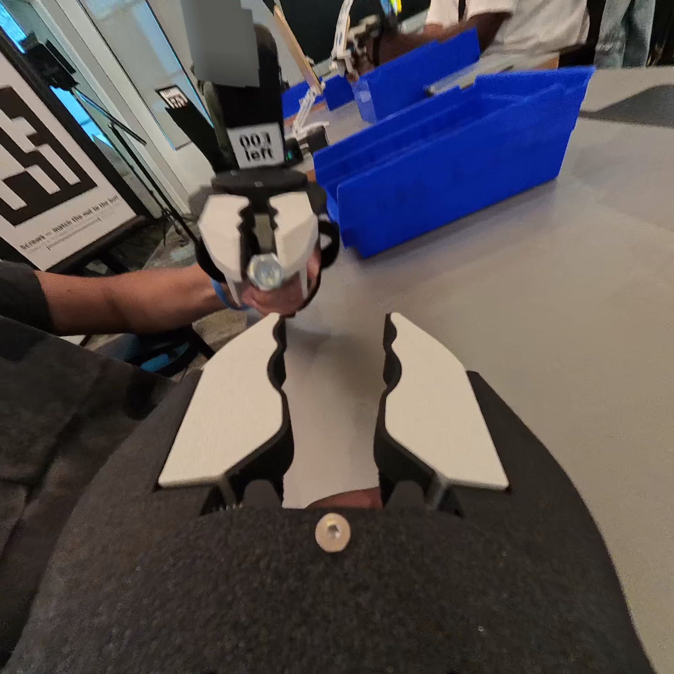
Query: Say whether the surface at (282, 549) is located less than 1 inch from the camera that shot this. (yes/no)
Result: No
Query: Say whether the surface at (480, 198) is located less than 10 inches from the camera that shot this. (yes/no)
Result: No
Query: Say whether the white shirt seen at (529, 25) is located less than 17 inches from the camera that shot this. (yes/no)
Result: No
